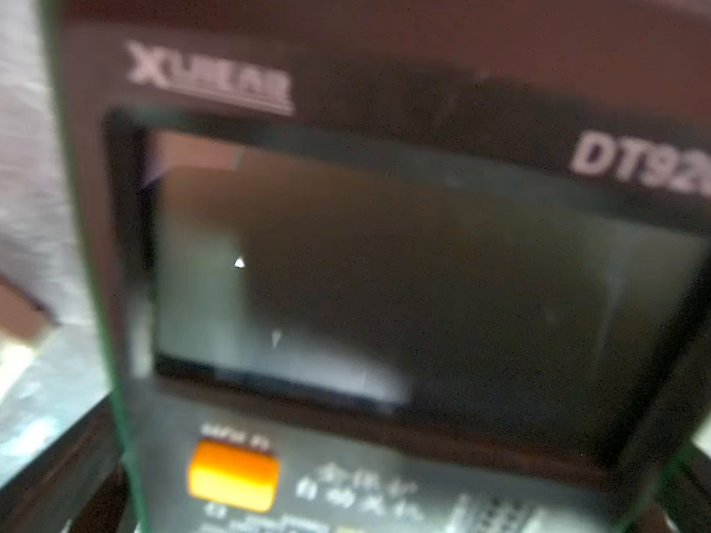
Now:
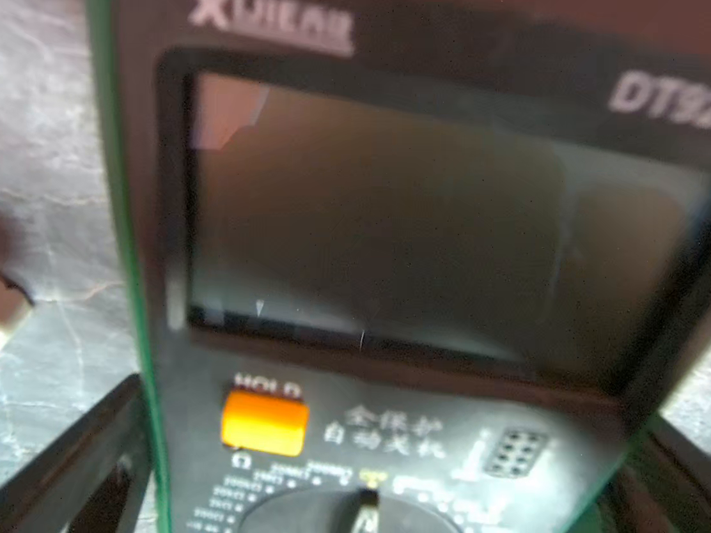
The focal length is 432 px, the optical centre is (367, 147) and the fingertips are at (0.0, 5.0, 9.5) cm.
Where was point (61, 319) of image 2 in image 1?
[82, 340]
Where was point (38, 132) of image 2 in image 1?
[51, 183]
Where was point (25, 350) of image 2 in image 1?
[55, 363]
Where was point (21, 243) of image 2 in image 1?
[45, 274]
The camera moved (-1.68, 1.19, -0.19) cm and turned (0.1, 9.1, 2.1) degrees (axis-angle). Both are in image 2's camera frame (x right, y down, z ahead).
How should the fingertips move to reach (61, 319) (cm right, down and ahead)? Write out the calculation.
Same point in image 1: (82, 340)
Lens distortion: small
Without the rotation = (82, 340) rotated by (-0.1, -9.1, -2.1) degrees = (-21, 379)
Shift in x = -21 - 61 = -82 px
Pixels from centre = -21 - 367 = -388 px
Depth = (focal length * move right - pixels from centre * move ahead) / shift = (432 * (-1.68) - (-388) * (-0.19)) / (-82) = (-725.76 - 73.72) / (-82) = -799.48 / (-82) = 9.7 cm
Right of the camera ~ -6.9 cm
Down from the camera ~ 3.7 cm
From the fingertips = (right, down, depth) - fingertips = (-6.9, 3.7, 9.7) - (0.0, 5.0, 9.5) = (-6.9, -1.3, 0.2) cm
If I closed now, would that point be between the fingertips? no
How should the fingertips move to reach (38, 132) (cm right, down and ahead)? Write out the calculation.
Same point in image 1: (51, 183)
Lens distortion: small
Without the rotation = (51, 183) rotated by (-0.1, -9.1, -2.1) degrees = (-67, 204)
Shift in x = -67 - 38 = -105 px
Pixels from centre = -67 - 367 = -434 px
Depth = (focal length * move right - pixels from centre * move ahead) / shift = (432 * (-1.68) - (-434) * (-0.19)) / (-105) = (-725.76 - 82.46) / (-105) = -808.22 / (-105) = 7.7 cm
Right of the camera = (x - centre x) * depth / focal length = (38 - 367) * 7.7 / 432 = -5.9 cm
Down from the camera = (y - centre y) * depth / focal length = (132 - 147) * 7.7 / 432 = -0.3 cm
From the fingertips = (right, down, depth) - fingertips = (-5.9, -0.3, 7.7) - (0.0, 5.0, 9.5) = (-5.9, -5.3, -1.8) cm
If I closed now, would that point be between the fingertips? no
